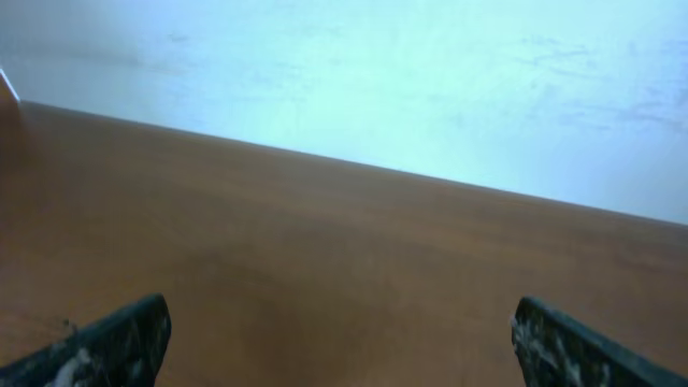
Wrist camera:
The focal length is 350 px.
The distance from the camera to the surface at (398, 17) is 43 centimeters.
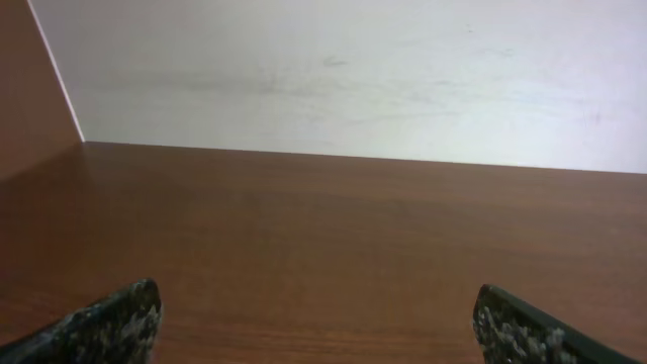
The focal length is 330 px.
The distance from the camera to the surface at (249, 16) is 54 centimeters.
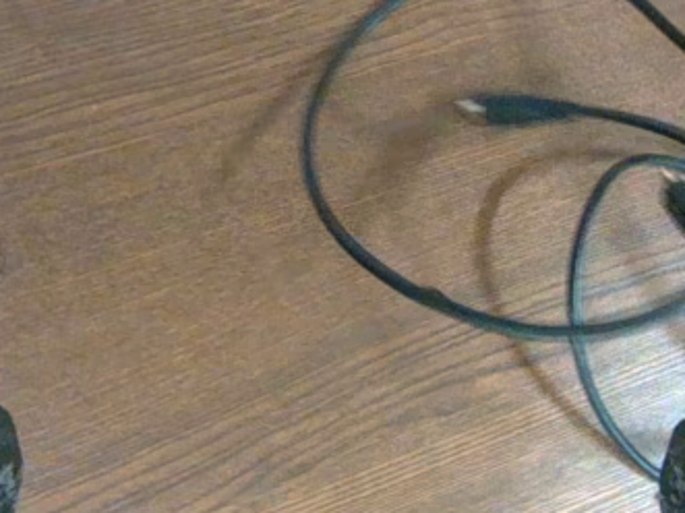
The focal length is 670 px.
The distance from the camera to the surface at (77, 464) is 30 centimeters.
